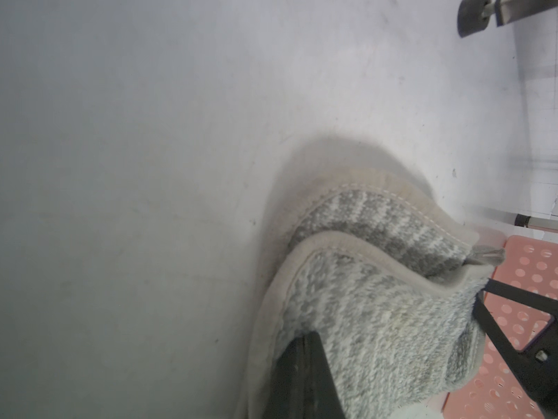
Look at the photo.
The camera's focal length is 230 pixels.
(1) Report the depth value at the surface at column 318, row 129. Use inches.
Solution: 3.1 inches, roughly.
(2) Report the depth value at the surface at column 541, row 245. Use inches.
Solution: 10.1 inches, roughly.
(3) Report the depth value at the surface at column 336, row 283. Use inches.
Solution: 3.5 inches, roughly.
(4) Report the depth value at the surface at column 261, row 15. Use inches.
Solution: 2.4 inches, roughly.
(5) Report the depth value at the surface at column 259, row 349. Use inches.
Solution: 2.9 inches, roughly.
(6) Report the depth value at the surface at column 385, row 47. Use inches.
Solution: 3.4 inches, roughly.
